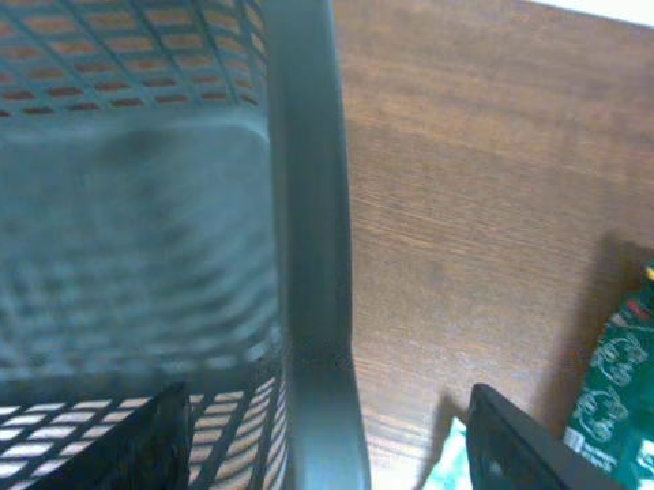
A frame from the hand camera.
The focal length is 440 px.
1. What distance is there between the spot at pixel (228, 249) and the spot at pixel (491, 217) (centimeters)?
22.8 centimeters
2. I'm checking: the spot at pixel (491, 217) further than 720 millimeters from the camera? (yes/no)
No
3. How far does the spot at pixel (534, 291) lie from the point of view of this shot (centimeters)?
37.8 centimeters
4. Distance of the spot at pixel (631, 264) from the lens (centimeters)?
37.7 centimeters
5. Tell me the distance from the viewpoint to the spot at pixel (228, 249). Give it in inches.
14.5 inches
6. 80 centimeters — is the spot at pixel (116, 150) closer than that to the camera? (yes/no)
Yes
